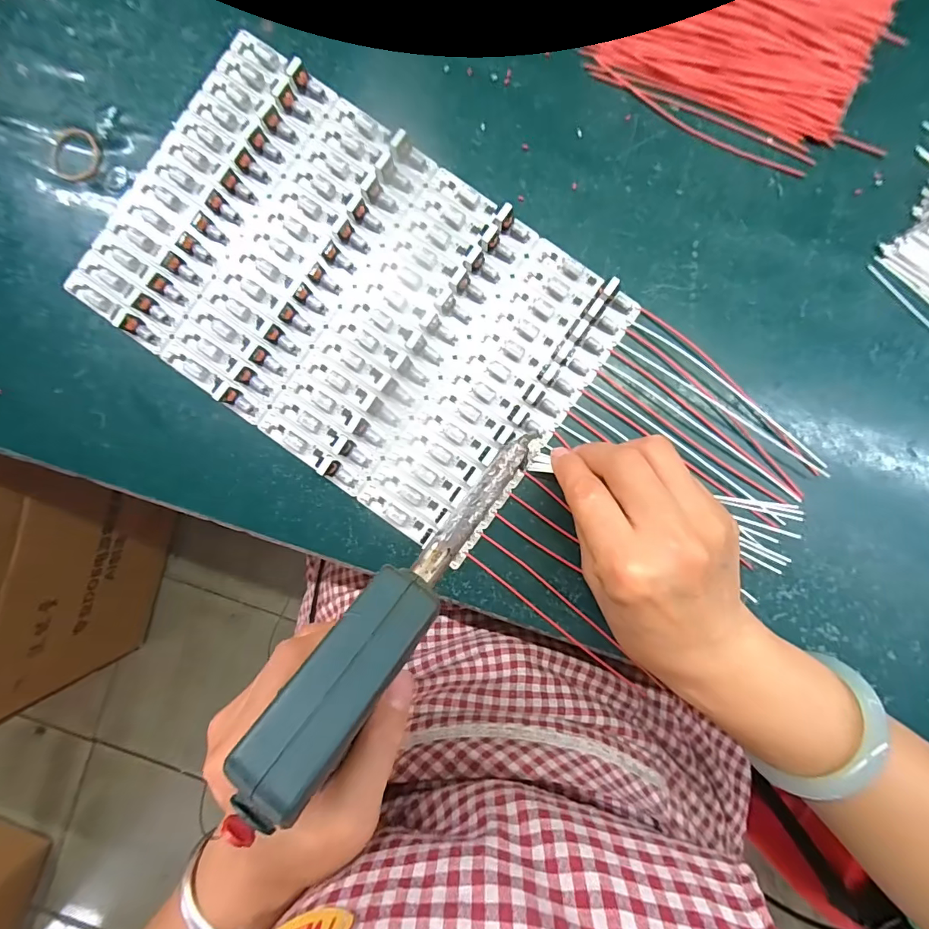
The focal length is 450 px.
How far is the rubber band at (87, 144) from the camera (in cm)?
27.9
